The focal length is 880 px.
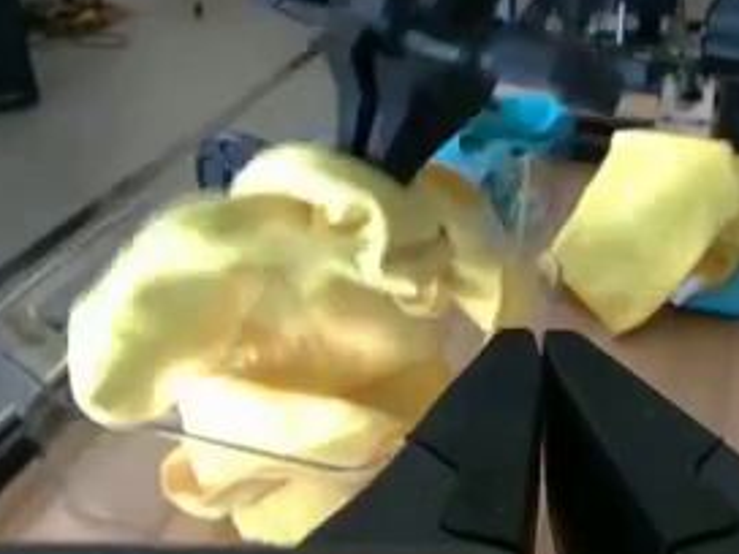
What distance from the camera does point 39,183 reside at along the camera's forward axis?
284.0 centimetres

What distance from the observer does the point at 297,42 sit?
154.30 inches

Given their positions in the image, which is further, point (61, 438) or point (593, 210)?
point (593, 210)

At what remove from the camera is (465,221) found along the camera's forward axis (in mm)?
408

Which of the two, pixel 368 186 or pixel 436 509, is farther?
pixel 368 186

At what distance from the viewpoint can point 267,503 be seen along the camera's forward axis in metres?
0.412

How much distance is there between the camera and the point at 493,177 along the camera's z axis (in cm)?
66.4

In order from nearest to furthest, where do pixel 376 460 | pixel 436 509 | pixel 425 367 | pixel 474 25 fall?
pixel 436 509 → pixel 474 25 → pixel 376 460 → pixel 425 367

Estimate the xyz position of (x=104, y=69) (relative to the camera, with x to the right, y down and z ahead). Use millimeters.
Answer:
(-1076, -857, 3693)

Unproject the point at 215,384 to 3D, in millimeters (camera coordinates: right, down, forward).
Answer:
(-66, 46, 397)

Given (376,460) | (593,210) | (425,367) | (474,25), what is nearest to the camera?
(474,25)

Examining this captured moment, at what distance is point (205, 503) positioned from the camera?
0.433 meters

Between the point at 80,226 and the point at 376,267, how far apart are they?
2351 millimetres

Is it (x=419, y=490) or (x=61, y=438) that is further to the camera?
(x=61, y=438)

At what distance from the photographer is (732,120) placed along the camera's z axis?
727 mm

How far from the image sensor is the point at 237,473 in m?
0.402

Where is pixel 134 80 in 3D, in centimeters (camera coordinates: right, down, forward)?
(-93.1, -79.2, 359.6)

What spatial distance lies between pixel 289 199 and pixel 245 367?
0.079 metres

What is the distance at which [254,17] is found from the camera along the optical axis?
4.212 m

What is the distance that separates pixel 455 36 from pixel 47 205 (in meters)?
2.563

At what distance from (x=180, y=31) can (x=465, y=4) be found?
157.46 inches

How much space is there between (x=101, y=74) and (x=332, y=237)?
3.510 m

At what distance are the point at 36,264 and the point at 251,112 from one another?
1.097 metres
